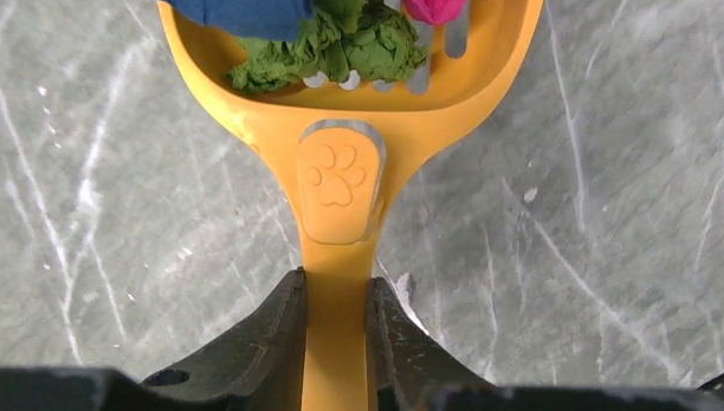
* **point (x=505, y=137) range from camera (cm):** 26.0
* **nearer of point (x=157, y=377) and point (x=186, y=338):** point (x=157, y=377)
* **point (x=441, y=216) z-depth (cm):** 26.5
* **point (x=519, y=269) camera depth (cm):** 26.4
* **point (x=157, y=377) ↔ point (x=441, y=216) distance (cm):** 20.4
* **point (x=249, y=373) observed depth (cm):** 7.7
